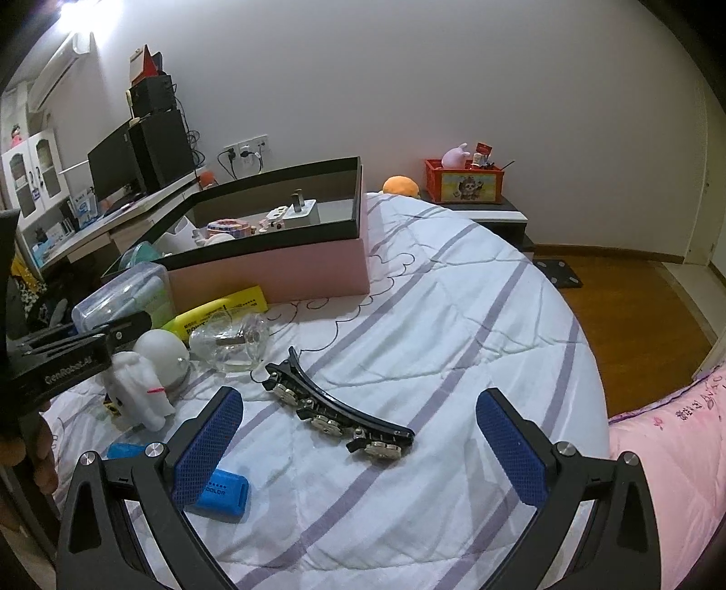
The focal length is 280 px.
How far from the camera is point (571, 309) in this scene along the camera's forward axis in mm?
1058

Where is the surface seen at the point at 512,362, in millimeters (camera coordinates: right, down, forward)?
(87, 29, 138)

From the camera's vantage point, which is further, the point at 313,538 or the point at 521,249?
the point at 521,249

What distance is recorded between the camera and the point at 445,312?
176 mm

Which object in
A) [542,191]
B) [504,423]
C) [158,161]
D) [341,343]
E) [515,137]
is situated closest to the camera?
[504,423]

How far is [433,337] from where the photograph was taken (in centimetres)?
16.2

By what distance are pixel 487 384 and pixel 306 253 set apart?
139 mm

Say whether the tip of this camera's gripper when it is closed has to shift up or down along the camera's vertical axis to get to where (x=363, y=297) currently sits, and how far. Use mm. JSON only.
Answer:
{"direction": "up", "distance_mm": 46}

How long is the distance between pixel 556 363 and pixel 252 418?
0.575 ft

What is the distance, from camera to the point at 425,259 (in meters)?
0.225

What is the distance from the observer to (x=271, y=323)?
0.194 meters

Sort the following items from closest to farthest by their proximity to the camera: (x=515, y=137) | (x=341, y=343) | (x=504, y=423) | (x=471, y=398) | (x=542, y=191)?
(x=504, y=423) < (x=471, y=398) < (x=341, y=343) < (x=515, y=137) < (x=542, y=191)

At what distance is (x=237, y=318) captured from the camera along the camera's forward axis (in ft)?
0.616

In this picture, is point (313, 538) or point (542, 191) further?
point (542, 191)

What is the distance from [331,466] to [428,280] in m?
0.146

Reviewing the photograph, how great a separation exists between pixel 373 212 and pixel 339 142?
41.07 inches

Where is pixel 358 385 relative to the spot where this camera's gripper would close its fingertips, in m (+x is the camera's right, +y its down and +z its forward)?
(0.000, 0.003, 0.016)

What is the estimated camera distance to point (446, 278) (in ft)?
0.665

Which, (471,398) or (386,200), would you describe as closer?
(471,398)

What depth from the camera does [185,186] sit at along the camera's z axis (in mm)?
1023

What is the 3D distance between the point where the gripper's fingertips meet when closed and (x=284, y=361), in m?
0.050

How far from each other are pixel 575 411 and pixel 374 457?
0.108m

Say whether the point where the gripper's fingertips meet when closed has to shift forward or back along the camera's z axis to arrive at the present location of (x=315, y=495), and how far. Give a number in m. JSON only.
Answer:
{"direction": "back", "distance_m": 0.027}

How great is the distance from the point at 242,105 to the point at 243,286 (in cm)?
130.0

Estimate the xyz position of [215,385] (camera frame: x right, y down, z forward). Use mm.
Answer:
(-90, 47, 158)

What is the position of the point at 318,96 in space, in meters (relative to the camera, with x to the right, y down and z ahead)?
(-0.169, -0.950, 0.967)

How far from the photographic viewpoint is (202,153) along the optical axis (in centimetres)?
112.0
